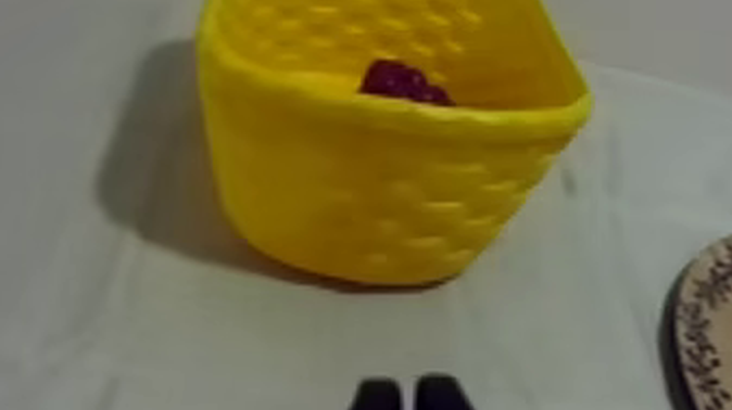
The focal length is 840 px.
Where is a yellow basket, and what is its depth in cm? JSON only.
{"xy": [352, 191], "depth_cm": 37.5}
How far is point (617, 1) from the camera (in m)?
0.68
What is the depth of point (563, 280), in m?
0.47
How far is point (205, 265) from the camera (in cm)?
41.1
